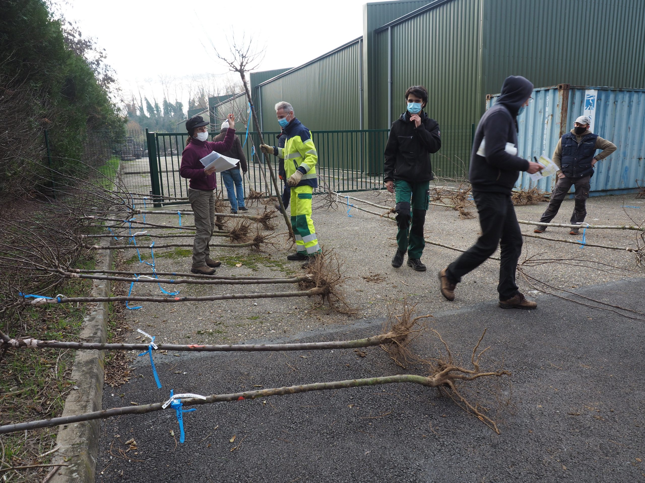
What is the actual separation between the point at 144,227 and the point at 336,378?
17.0 ft

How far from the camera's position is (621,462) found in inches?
86.4

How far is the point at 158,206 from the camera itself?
11.6m

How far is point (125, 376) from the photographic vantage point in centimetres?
320

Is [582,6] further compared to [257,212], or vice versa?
[582,6]

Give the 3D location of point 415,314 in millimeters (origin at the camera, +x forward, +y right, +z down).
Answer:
(4148, 876, 689)

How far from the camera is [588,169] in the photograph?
7395 millimetres

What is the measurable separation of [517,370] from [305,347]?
1.52 m

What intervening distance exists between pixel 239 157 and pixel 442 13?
28.0 feet

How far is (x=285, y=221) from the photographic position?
21.5 feet

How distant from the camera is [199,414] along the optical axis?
2.70 meters

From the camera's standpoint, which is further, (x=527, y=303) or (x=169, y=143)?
(x=169, y=143)

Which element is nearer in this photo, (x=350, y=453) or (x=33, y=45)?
(x=350, y=453)

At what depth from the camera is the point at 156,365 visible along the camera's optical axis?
3.33 meters

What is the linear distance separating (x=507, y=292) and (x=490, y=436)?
2.05 metres

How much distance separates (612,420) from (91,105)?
21078 millimetres

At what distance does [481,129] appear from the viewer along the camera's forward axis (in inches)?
155

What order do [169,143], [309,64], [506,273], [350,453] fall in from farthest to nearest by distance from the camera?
[309,64] > [169,143] > [506,273] > [350,453]

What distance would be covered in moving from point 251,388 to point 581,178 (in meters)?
6.87

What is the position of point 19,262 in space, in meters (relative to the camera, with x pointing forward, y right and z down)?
(3.93, -2.71, 0.18)

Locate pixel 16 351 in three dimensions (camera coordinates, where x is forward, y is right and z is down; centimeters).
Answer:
(317, -220, 79)

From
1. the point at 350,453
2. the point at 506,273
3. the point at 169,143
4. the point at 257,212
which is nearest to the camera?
the point at 350,453

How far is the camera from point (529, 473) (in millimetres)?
2156
